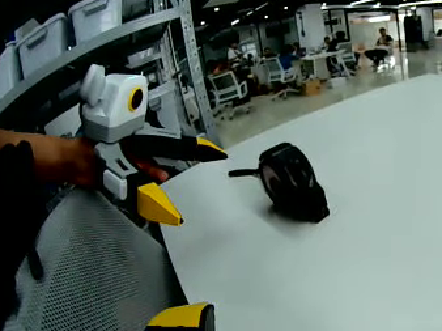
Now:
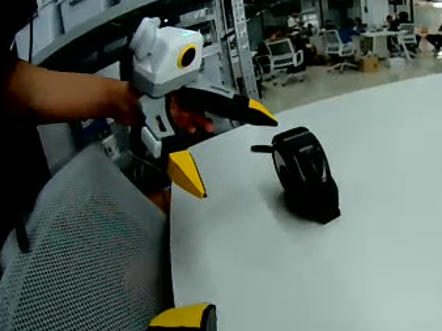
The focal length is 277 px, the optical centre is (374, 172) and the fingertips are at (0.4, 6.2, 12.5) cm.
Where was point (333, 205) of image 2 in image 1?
[323, 206]
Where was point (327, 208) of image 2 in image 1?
[318, 209]
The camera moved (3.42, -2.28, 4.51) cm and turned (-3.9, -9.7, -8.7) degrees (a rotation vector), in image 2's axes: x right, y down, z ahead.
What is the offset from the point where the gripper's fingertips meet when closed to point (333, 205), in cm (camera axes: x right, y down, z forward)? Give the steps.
Match in image 1: (323, 206)
Lens distortion: small
With the camera's turn undone = (323, 206) rotated by (3.9, 9.7, 8.7) degrees = (367, 182)
Parallax in x = 367 - 333 = 34 px
Pixels from centre = 367 - 374 = -7 px
Depth = (focal length * move right - pixels from centre * move ahead) / parallax = (277 * 3.42 - (-7) * 4.51) / 34 = (947.34 - (-31.57)) / 34 = 978.91 / 34 = 28.8 cm
Right of the camera: about -4.4 cm
Down from the camera: about 3.6 cm
Offset = (right, down, depth) - fingertips = (-4.4, 3.6, 28.8) - (0.4, 6.2, 12.5) = (-4.8, -2.6, 16.3) cm
Is that point where the fingertips would close? no
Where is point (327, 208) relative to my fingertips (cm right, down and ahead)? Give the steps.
Match in image 1: (318, 209)
Lens distortion: small
With the camera's turn undone = (318, 209) rotated by (3.9, 9.7, 8.7) degrees = (362, 184)
Parallax in x = 362 - 327 = 35 px
Pixels from centre = 362 - 374 = -12 px
Depth = (focal length * move right - pixels from centre * move ahead) / parallax = (277 * 3.42 - (-12) * 4.51) / 35 = (947.34 - (-54.12)) / 35 = 1001.46 / 35 = 28.6 cm
Right of the camera: about -5.0 cm
Down from the camera: about 3.8 cm
Offset = (right, down, depth) - fingertips = (-5.0, 3.8, 28.6) - (0.4, 6.2, 12.5) = (-5.4, -2.4, 16.1) cm
Is that point where the fingertips would close? no
